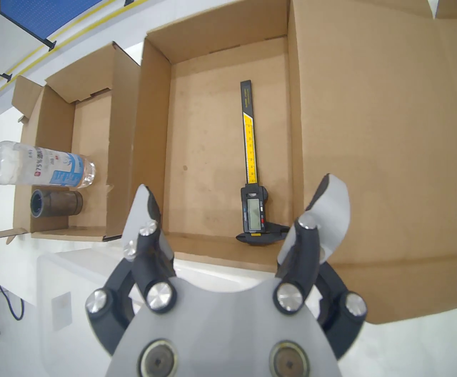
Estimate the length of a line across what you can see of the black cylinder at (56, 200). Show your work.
Physical size ≈ 4.8 cm
Edges: (56, 190), (56, 216)
Apparent size = 216 - 190 = 26 px
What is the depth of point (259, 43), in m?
0.256
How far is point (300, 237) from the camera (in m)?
0.075
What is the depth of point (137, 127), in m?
0.237
